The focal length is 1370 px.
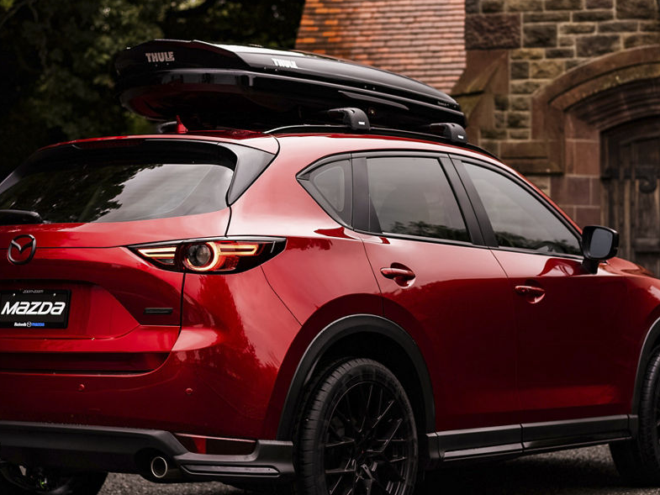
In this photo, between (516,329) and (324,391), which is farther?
(516,329)

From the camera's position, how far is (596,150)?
16032 mm

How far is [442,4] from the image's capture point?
1951 cm

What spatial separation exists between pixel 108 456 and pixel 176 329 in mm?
540

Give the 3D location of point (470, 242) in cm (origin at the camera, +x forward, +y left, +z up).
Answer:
(640, -66, 2)

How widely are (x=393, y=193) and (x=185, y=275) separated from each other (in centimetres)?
133

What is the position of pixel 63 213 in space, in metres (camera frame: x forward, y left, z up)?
(5.50, 1.06, 0.13)

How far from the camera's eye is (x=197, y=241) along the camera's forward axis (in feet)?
16.8

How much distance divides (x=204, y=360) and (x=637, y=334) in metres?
3.03

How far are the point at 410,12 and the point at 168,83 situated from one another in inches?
545

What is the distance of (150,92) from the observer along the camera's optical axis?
619cm

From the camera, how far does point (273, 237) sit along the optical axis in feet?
17.4

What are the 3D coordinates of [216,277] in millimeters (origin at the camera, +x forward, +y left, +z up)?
(5112, 421, -112)

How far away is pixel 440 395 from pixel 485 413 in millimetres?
363

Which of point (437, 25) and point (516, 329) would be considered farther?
point (437, 25)

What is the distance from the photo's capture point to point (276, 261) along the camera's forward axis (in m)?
5.28

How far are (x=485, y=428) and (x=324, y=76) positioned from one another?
1.79 meters

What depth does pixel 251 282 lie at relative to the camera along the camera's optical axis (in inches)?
204

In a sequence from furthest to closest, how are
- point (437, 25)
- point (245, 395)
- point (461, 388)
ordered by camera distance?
point (437, 25)
point (461, 388)
point (245, 395)

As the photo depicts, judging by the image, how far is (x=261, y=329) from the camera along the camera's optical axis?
5.15 m

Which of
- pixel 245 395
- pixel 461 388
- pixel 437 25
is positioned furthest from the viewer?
pixel 437 25

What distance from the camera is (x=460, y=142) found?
22.3 feet

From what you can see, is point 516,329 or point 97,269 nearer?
point 97,269
